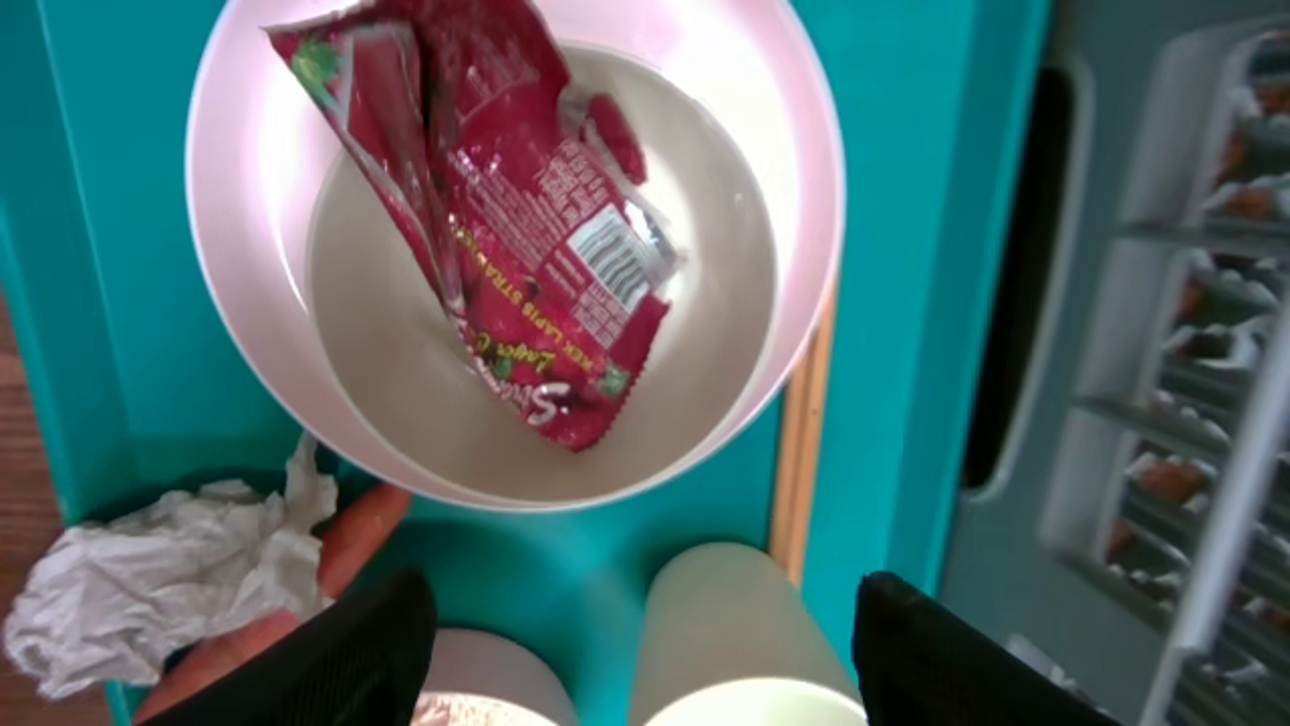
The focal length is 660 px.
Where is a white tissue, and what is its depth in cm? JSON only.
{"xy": [146, 583], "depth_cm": 19.3}
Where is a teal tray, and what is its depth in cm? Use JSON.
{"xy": [158, 412], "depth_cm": 20.7}
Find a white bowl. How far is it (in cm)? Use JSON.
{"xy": [728, 49], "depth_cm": 18.7}
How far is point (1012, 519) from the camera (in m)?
0.229
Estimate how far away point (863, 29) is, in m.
0.206
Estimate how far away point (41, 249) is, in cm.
18.1
